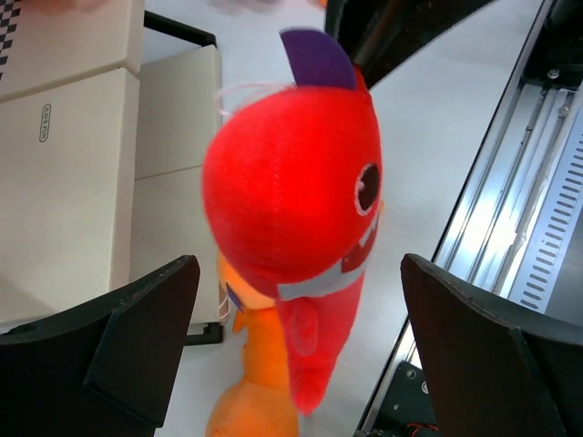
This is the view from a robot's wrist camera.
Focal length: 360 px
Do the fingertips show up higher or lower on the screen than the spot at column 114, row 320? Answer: In the picture, the fingertips appear higher than the spot at column 114, row 320.
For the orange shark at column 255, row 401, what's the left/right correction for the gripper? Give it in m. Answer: 0.042 m left, approximately.
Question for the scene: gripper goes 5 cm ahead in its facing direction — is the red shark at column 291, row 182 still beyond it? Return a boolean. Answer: false
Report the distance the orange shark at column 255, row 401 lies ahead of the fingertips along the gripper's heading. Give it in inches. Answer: 0.3 in in the pointing direction.
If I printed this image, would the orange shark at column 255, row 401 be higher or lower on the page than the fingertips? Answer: In the image, the orange shark at column 255, row 401 appears lower than the fingertips.
